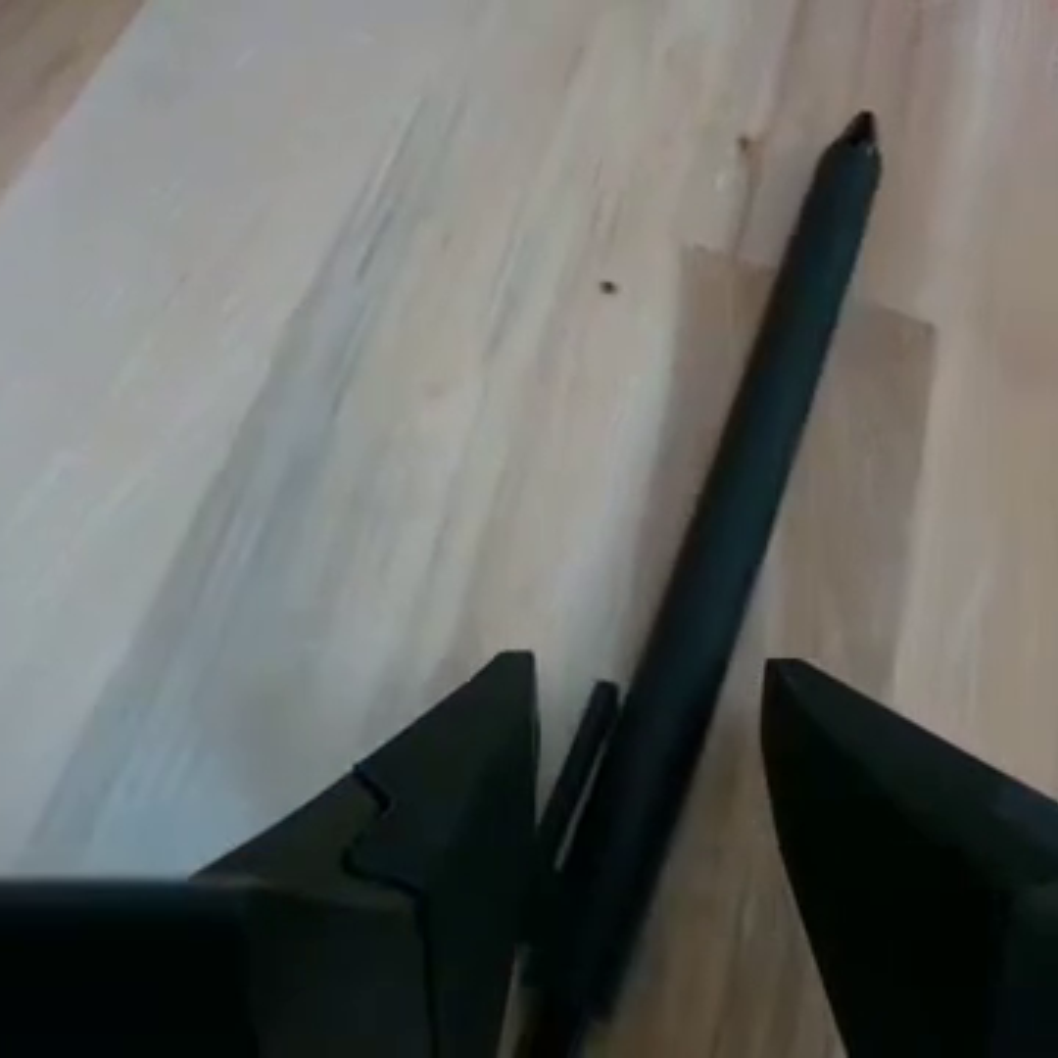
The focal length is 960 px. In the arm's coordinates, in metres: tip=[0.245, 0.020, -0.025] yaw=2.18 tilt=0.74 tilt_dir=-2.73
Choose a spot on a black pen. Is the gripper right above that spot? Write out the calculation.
Black pen: pixel (756, 442)
Going straight down, the gripper lands at: (657, 705)
Gap right in the image: about 0.007 m
Gap up in the image: about 0.024 m
Image right, in the arm's axes = (cos(yaw), sin(yaw)) = (cos(2.18), sin(2.18)) = (-0.572, 0.820)
Image up, in the arm's axes = (-sin(yaw), cos(yaw)) = (-0.820, -0.572)
Move = gap right * image right + gap up * image up = 0.007 * (-0.572, 0.820) + 0.024 * (-0.820, -0.572) = (-0.024, -0.008) m
New position = tip + move = (0.245, 0.020) + (-0.024, -0.008) = (0.221, 0.012) m
Distance to move = sqrt((-0.024)^2 + (-0.008)^2) = 0.025 m
Lined up (within 0.02 m)? 0.025 >= 0.02, so no
